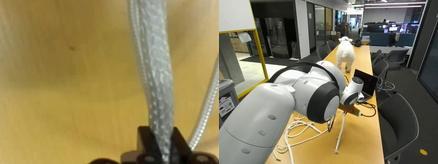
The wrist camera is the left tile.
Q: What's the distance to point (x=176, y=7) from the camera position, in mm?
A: 213
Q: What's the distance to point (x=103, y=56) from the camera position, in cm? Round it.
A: 22
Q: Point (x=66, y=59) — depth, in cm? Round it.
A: 21
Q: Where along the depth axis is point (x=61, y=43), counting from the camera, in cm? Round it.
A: 21
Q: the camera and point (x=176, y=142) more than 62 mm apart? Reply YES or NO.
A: YES
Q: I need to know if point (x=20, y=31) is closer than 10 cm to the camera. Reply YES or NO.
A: NO
